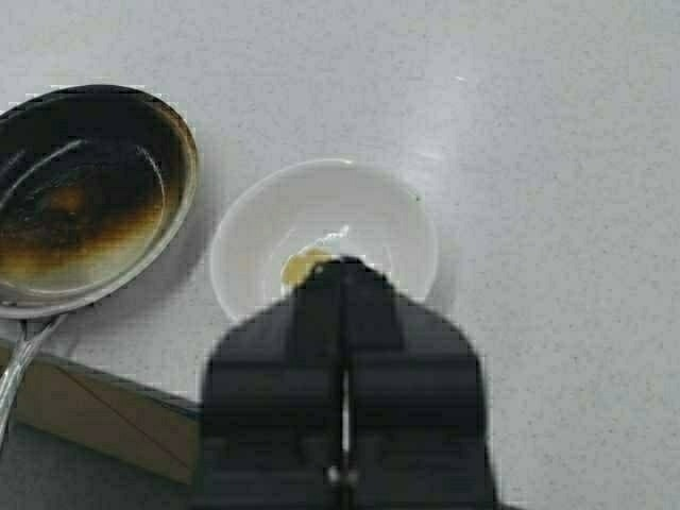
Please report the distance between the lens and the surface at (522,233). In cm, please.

45.7 centimetres

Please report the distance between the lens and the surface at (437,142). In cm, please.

50.0 centimetres

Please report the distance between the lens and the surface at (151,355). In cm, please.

43.9 centimetres

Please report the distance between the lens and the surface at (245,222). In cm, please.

44.8 centimetres

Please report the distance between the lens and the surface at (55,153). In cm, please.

51.7 centimetres

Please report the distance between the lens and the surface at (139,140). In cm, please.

51.0 centimetres

